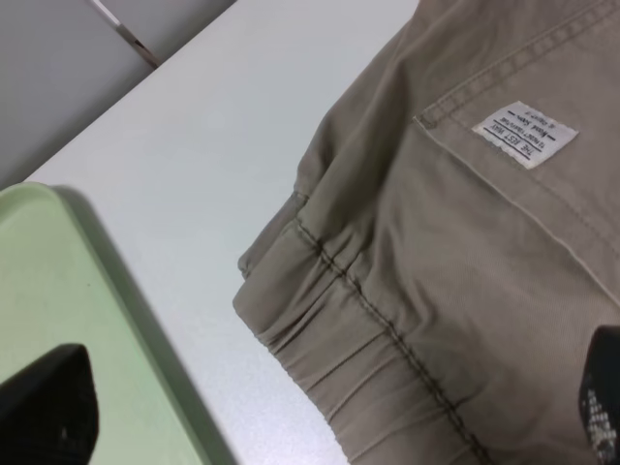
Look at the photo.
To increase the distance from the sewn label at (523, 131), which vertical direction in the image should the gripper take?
down
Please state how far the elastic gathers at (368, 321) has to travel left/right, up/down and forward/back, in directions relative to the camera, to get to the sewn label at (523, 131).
0.060 m to the right, 0.072 m up, 0.007 m forward
